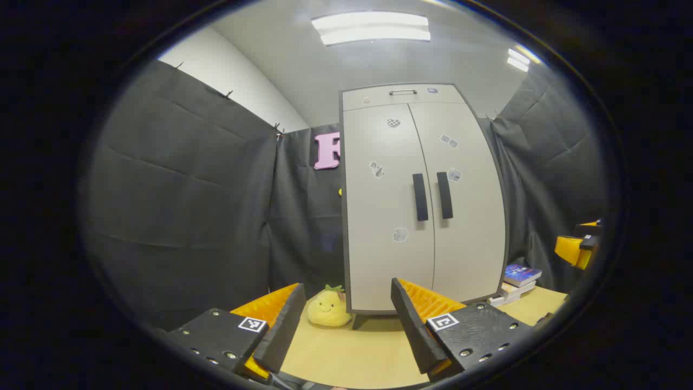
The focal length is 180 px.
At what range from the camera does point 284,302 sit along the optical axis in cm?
9.6

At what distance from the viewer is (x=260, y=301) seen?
0.088 m

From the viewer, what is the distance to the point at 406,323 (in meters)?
0.076

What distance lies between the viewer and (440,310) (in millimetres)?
73

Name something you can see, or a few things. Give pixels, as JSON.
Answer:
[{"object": "pale double-door shoe cabinet", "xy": [422, 206]}, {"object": "yellow plush toy", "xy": [328, 309]}, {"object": "wooden table", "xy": [352, 357]}]

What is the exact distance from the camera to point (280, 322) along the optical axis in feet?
0.228

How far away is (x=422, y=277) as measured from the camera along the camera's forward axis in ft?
1.208

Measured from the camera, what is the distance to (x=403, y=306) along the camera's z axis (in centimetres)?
9.2
